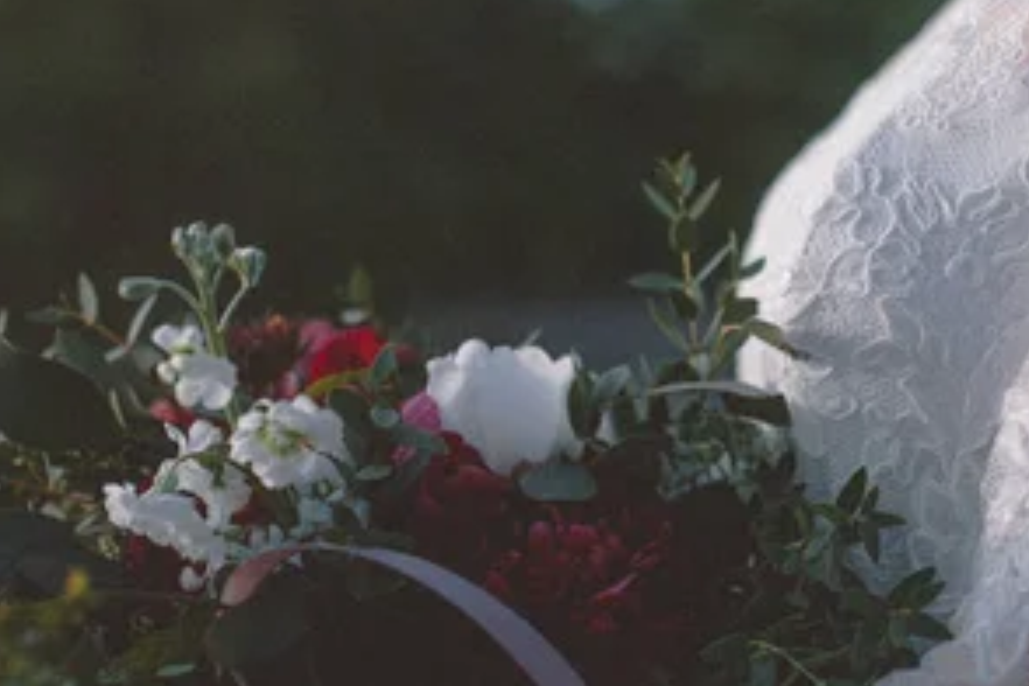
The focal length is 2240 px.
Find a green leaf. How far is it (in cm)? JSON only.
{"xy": [5, 554], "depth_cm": 75.3}
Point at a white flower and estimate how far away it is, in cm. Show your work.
Pixel: (505, 404)
Opposite edges: (428, 365), (579, 442)
Apparent size = √((579 − 428)² + (442 − 365)²) = 169 px
Physical size ≈ 6.1 cm
Depth = focal length × physical size / apparent size = 2240 × 6.1 / 169 = 80.9 cm
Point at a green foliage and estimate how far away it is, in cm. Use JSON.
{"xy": [29, 390], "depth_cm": 78.6}
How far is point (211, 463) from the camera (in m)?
0.74
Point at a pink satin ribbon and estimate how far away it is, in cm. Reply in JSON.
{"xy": [537, 673], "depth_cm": 72.0}
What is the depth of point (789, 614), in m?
0.79
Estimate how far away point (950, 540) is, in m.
0.81
